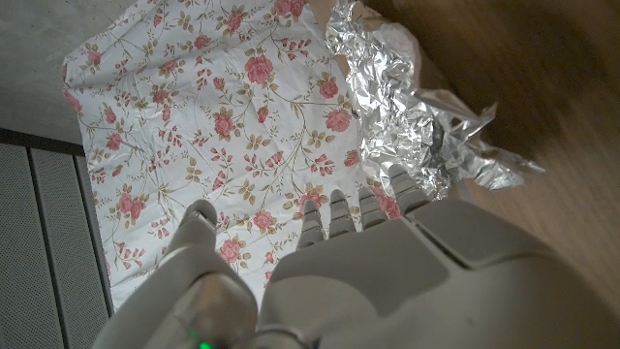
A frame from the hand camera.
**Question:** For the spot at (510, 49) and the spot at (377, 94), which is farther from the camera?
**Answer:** The spot at (377, 94).

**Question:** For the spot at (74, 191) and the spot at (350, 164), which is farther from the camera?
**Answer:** The spot at (74, 191).

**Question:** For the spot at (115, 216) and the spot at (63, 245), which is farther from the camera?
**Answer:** The spot at (63, 245).

